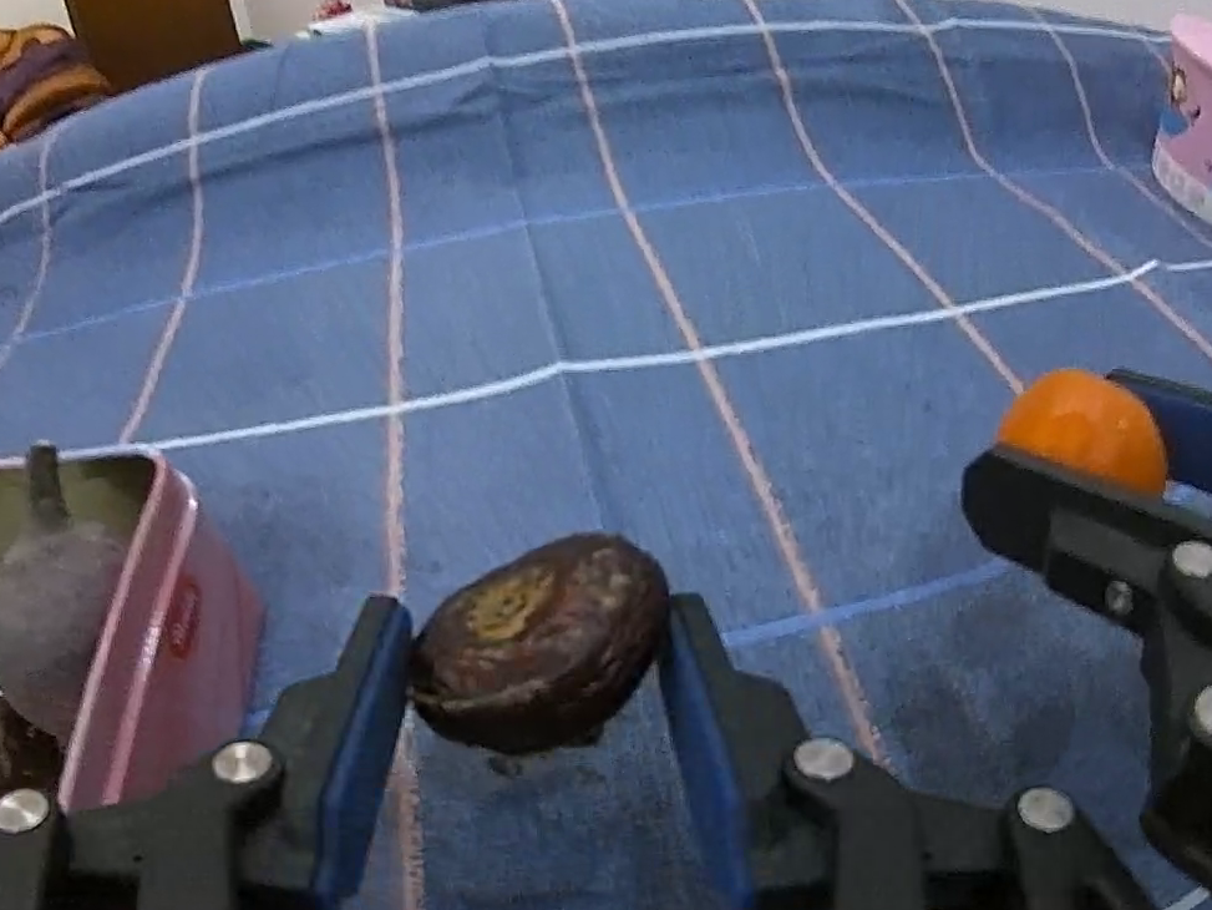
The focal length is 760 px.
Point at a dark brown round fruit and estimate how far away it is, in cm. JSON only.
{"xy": [537, 653], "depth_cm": 10.0}
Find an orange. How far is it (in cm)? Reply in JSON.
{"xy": [1084, 423], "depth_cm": 10.2}
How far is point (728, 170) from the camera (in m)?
0.294
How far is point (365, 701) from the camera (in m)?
0.090
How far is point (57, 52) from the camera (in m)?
2.587
